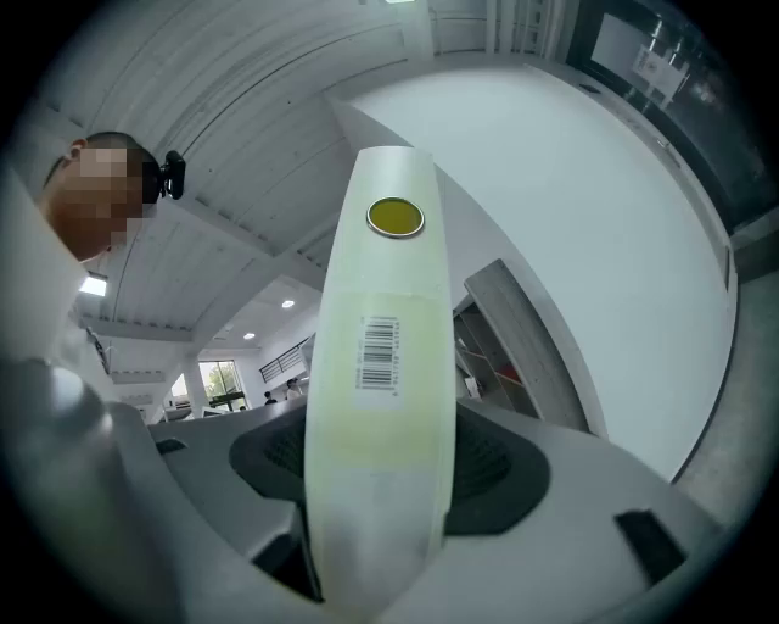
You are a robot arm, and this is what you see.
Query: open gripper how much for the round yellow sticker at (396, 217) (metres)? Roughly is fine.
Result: I'd put it at 0.03 m.
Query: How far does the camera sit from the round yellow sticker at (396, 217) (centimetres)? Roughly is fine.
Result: It's about 10 cm away.
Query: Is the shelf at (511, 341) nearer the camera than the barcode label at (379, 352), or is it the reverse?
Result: The barcode label sits closer.
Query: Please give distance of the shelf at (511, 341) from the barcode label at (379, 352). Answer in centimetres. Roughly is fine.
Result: Somewhere around 50 cm.
